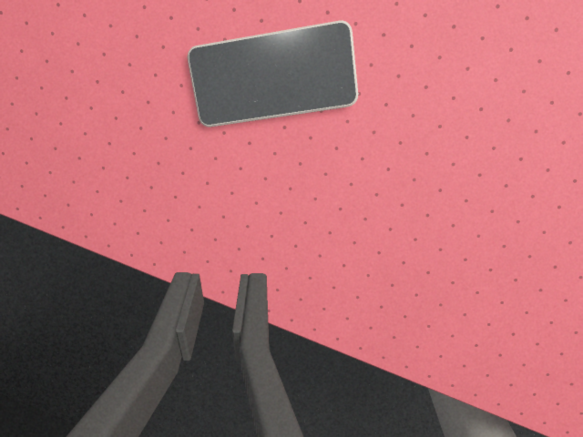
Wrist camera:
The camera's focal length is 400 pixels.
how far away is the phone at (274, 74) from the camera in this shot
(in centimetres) 35.0
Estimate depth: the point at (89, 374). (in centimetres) 146.7
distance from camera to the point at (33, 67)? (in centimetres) 37.9
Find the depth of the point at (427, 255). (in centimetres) 38.4
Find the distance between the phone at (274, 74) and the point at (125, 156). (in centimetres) 16.6
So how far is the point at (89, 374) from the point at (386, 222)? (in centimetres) 147.7
